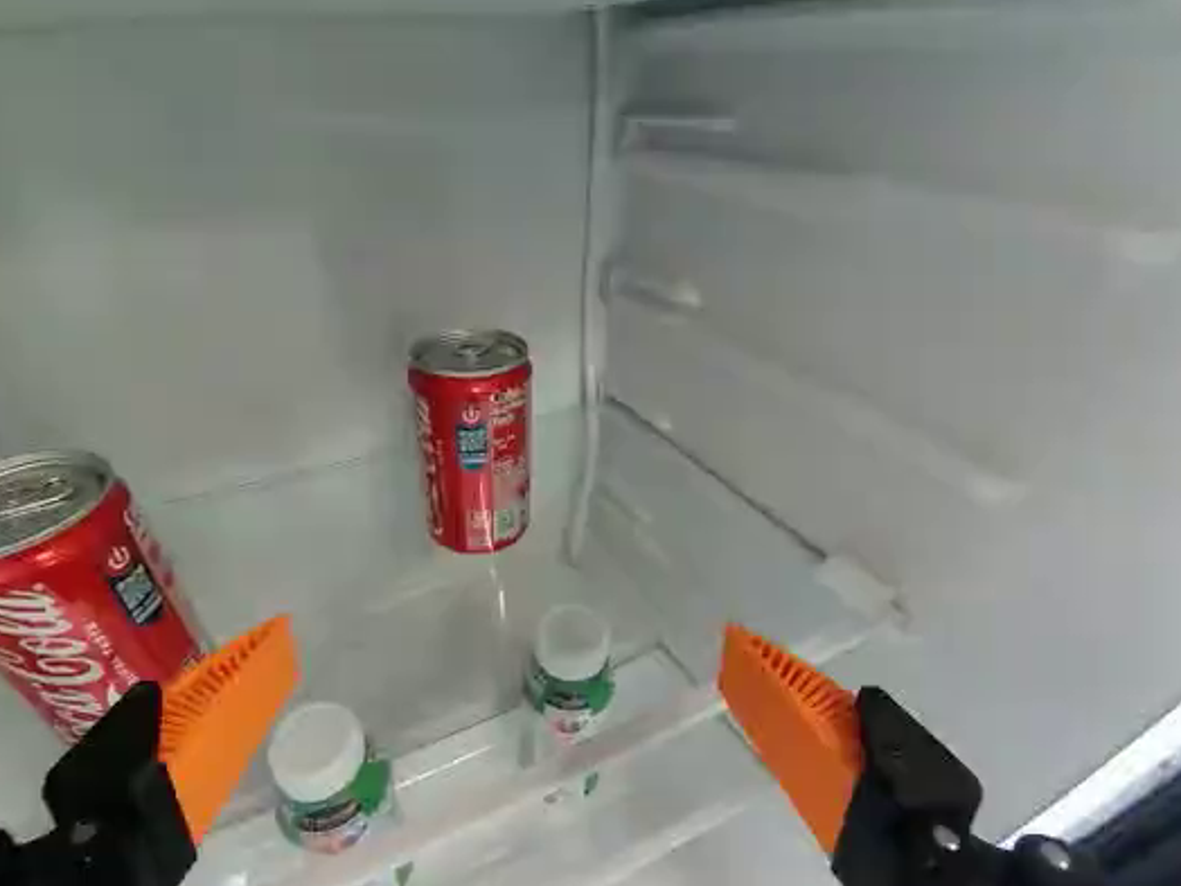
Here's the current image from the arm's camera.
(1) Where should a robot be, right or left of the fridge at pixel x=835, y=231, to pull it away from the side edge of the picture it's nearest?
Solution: left
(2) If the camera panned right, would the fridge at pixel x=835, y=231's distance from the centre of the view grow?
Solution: no
